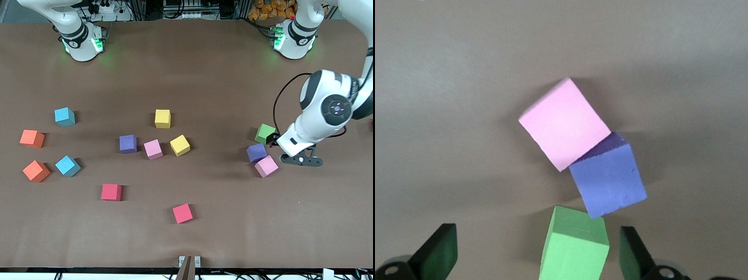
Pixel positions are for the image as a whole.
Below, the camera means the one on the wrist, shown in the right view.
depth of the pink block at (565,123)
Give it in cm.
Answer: 24.8 centimeters
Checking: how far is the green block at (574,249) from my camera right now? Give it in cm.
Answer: 28.1 centimeters
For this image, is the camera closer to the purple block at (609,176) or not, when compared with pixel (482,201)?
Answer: yes
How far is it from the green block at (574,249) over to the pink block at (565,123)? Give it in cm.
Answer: 13.0 centimeters
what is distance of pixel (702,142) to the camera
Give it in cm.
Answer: 31.5 centimeters
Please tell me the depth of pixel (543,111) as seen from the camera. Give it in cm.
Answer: 24.5 centimeters
